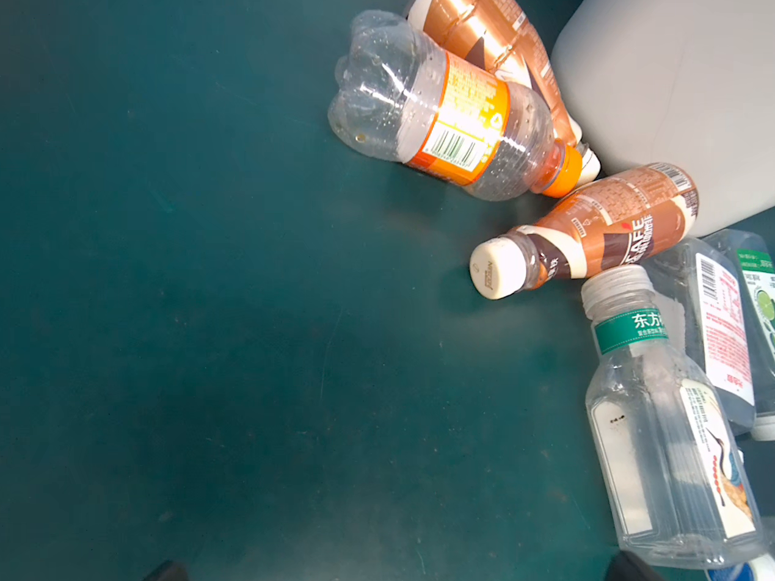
The range from the camera to the white cap located at (496, 259) is 228 mm.
A gripper closing on the white cap located at (496, 259) needs an opening of about 33 mm.
The distance of the bottle located at (419, 108) from the orange label located at (460, 146) is about 30 mm.
